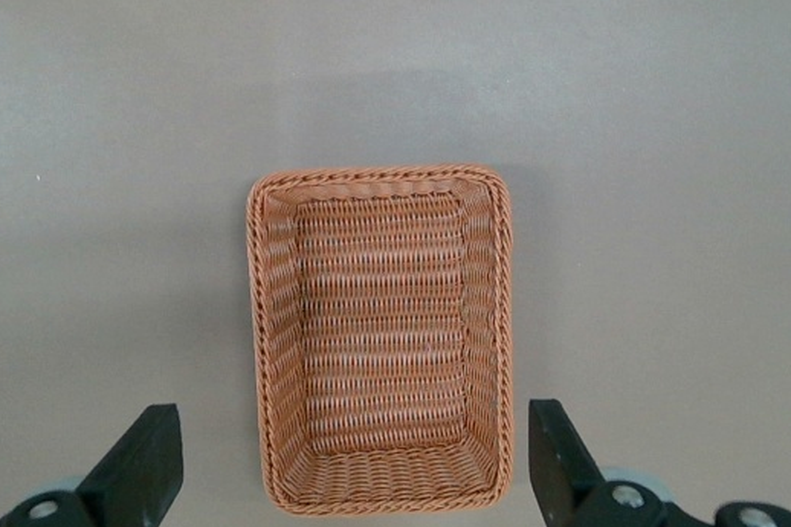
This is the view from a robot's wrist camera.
The width of the basket is 24.0 cm.
Seen from the camera, the basket lies at a depth of 60.1 cm.
